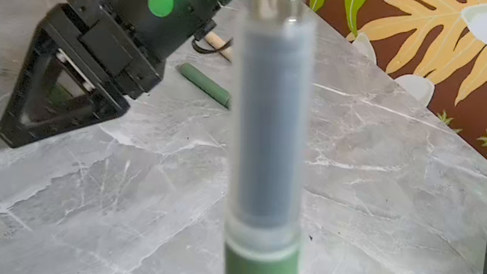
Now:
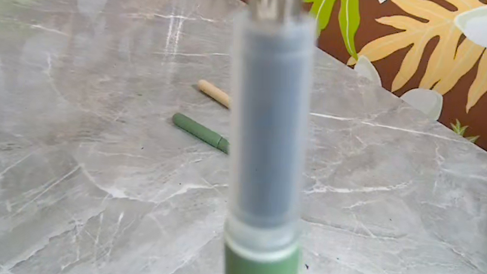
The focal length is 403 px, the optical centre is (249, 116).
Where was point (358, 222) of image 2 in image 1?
[358, 199]
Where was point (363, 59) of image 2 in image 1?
[362, 37]
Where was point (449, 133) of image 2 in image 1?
[438, 123]
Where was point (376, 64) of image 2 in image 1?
[375, 44]
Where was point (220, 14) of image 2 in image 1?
out of view
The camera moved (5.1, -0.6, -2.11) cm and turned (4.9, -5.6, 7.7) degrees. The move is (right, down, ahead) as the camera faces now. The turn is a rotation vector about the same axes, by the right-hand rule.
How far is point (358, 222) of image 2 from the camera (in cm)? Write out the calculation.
Match in image 1: (358, 199)
Lens distortion: small, but non-square pixels can throw off triangulation
Depth ≈ 41.6 cm
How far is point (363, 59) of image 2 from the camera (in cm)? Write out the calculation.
Match in image 1: (362, 37)
Lens distortion: small, but non-square pixels can throw off triangulation
Depth ≈ 72.8 cm
